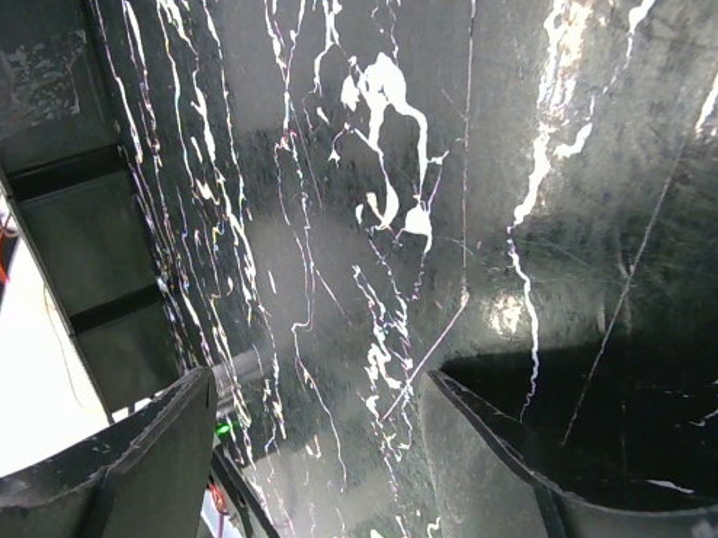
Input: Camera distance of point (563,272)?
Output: 10.1 cm.
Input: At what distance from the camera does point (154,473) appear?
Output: 9.2 cm.
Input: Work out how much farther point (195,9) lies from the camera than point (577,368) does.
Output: 8.6 cm.
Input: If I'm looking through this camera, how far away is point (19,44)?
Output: 30.8 cm.
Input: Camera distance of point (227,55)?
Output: 18.5 cm.
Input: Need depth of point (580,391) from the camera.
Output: 10.7 cm.
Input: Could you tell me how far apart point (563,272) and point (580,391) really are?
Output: 2.4 cm.
